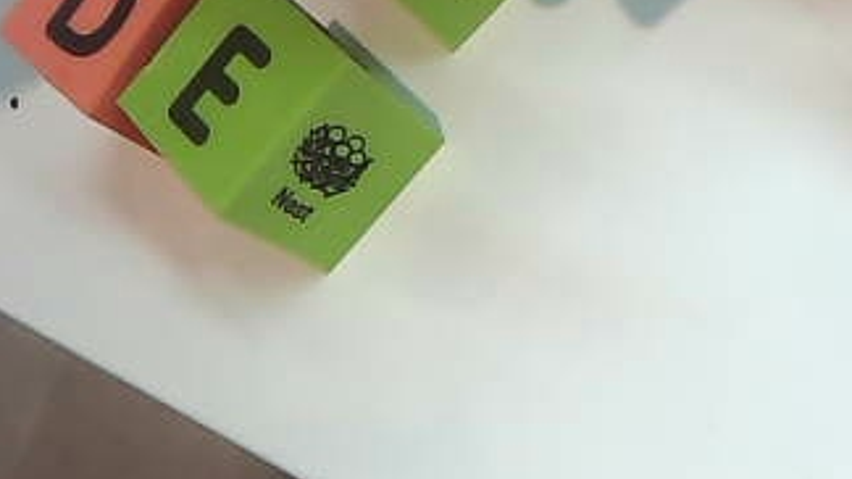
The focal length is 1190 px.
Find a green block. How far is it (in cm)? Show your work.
Location: (293, 132)
Endpoints: (211, 204), (344, 44)
Size in the image = √((344 - 211)² + (204 - 44)²) = 208 px
Real size ≈ 5.2 cm
Distance from the camera = focal length · real size / size in the image = 1190 · 5.2 / 208 = 29.8 cm
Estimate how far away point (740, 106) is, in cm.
30.3
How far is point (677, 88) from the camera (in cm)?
31.1
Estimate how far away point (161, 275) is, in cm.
36.4
